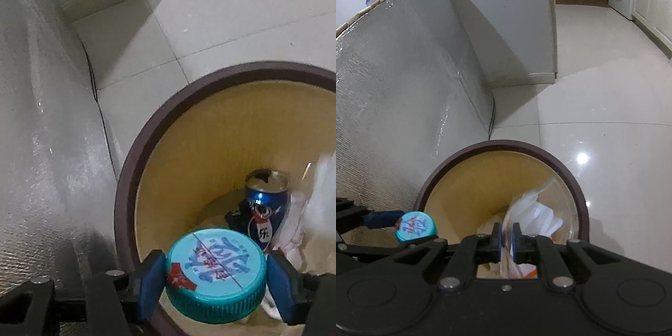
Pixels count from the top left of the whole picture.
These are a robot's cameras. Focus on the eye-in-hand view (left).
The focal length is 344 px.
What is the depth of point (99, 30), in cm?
93.9
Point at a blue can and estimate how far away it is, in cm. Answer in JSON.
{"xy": [265, 206], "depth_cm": 41.8}
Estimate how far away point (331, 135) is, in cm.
32.6
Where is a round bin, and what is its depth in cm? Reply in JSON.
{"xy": [124, 193], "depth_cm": 23.3}
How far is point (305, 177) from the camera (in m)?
0.42
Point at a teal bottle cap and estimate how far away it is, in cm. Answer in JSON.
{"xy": [217, 269], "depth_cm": 13.7}
